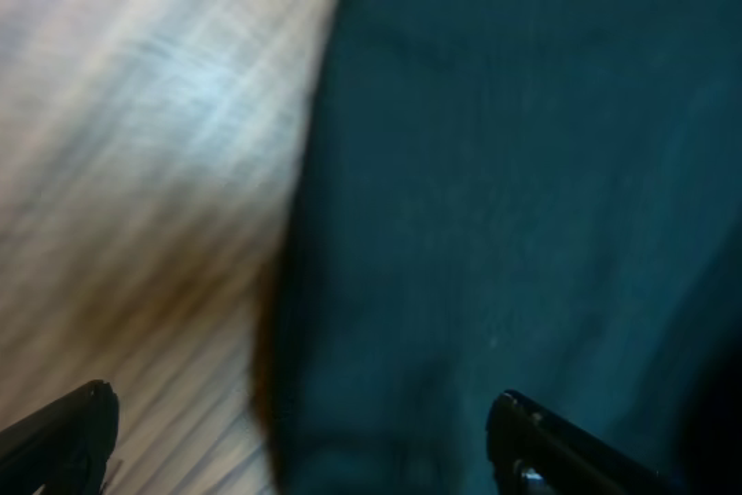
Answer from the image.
**what is distance of the dark fabric at (514, 255) to the camera
I need it in centimeters.**
14.1 centimetres

**Tell me how to nudge the arm so it's aiming right at the dark fabric at (514, 255). I need it in centimeters.**
6.7 centimetres to the right and 0.8 centimetres up

